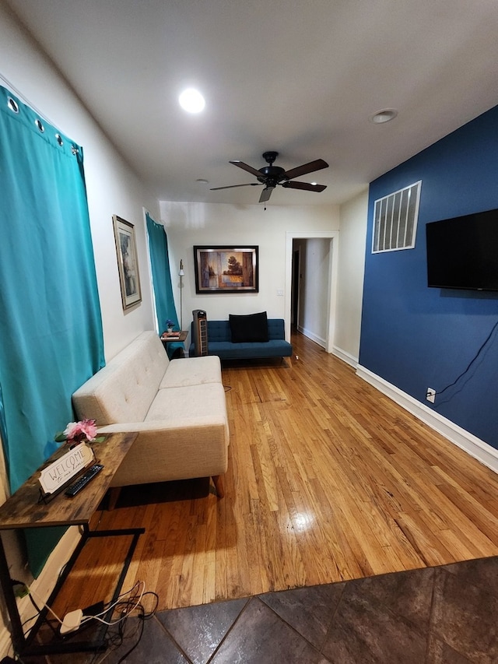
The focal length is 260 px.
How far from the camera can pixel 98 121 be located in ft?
6.50

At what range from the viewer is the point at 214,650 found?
1023 mm

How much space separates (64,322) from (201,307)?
3.17 m

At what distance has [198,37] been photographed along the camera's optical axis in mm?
1294

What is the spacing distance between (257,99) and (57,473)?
2.43 metres

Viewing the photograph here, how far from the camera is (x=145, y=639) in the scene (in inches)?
41.6

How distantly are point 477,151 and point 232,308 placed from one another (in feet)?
11.4

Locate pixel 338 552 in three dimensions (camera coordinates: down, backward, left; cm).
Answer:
(119, -138, -48)

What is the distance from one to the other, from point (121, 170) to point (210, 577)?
127 inches

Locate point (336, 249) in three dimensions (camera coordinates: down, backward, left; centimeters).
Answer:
(-146, -454, -155)

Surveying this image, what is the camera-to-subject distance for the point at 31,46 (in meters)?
1.28

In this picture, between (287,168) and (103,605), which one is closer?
(103,605)

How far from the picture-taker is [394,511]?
1616mm

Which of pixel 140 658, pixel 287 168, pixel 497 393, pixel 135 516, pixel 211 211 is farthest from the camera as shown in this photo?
pixel 211 211

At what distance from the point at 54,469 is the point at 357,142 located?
3.16m

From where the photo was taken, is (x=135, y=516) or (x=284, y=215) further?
(x=284, y=215)

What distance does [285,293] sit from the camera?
4.63m

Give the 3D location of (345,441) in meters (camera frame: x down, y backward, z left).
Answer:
(0.99, -2.30, -0.87)

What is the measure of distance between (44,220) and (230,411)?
7.46 ft

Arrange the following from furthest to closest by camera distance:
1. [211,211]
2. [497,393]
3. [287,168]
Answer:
[211,211] → [287,168] → [497,393]

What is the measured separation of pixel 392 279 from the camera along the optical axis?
9.98 feet

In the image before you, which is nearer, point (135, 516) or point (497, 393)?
point (135, 516)

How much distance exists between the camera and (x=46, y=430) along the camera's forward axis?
119cm
